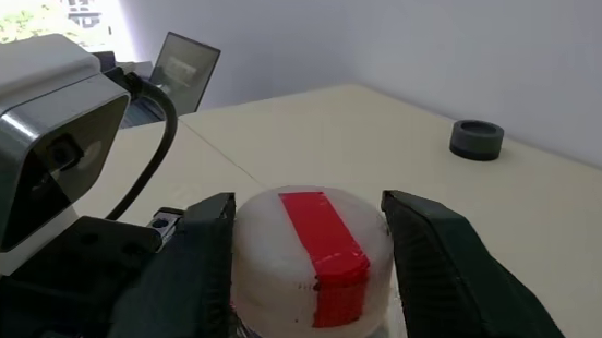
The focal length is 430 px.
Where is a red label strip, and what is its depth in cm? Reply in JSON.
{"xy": [340, 263], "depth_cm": 8.6}
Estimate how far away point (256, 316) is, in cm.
9.4
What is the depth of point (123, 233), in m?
0.135
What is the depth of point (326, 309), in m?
0.087
